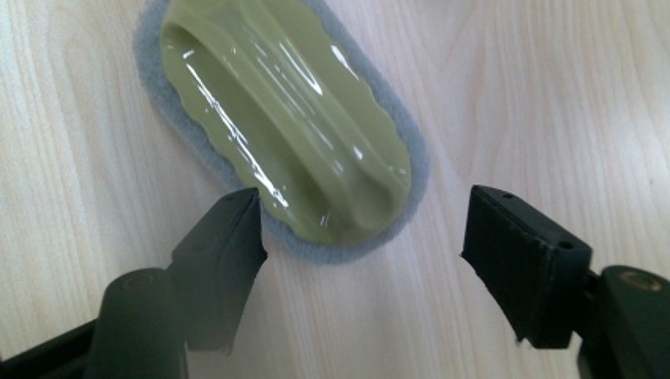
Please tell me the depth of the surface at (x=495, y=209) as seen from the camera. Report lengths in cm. Estimated at 8.5cm.
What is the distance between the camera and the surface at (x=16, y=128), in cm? Depth: 14.6cm.
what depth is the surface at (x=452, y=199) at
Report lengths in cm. Its depth is about 17.8cm.
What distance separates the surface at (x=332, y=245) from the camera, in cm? It's roughly 14.2cm from the lens.
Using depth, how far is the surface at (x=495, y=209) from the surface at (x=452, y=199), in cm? About 9.5cm, straight-line.
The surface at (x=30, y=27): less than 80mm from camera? No.
